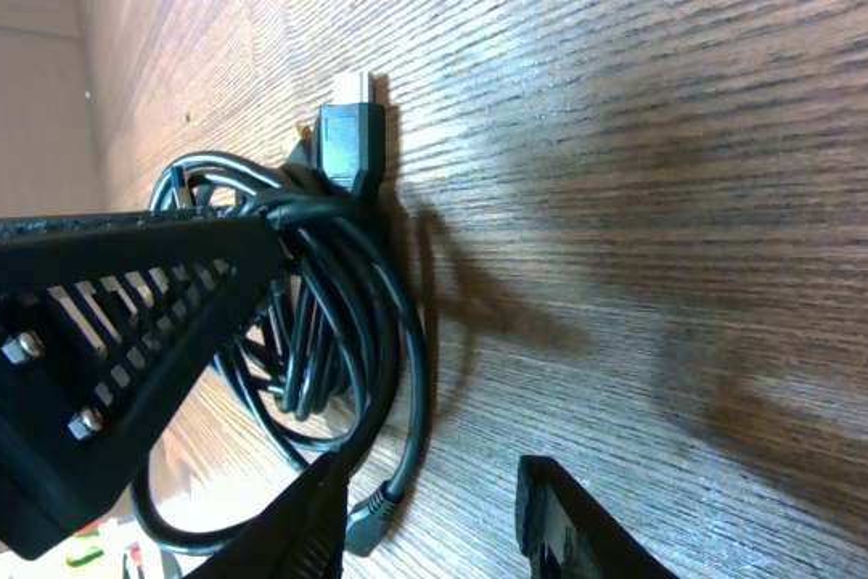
estimated depth of the plug located at x=351, y=123: 15.8 centimeters
the plug located at x=351, y=123 span: 3.9 centimeters
